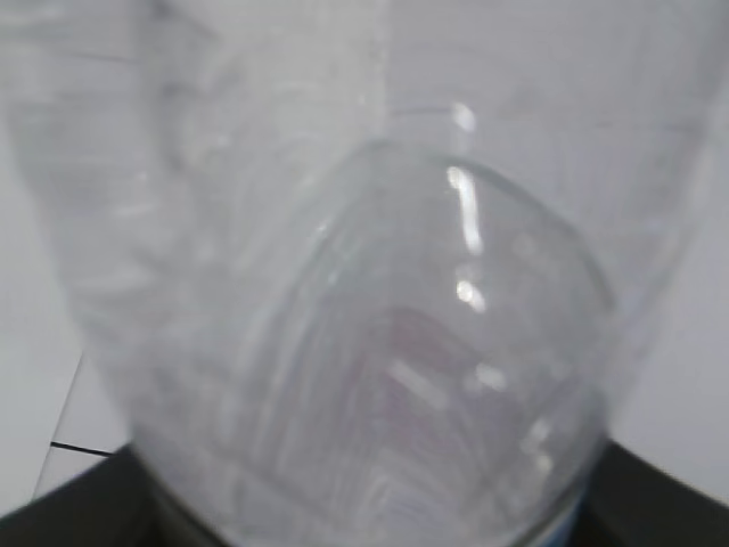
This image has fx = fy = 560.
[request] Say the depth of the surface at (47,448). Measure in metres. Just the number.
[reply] 0.523
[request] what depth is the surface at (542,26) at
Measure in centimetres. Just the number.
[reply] 45.2
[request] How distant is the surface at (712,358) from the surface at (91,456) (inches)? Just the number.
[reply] 20.3
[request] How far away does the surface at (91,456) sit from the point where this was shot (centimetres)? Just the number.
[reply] 51.7
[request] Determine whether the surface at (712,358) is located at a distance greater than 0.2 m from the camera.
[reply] Yes
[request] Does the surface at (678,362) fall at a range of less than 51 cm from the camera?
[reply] Yes
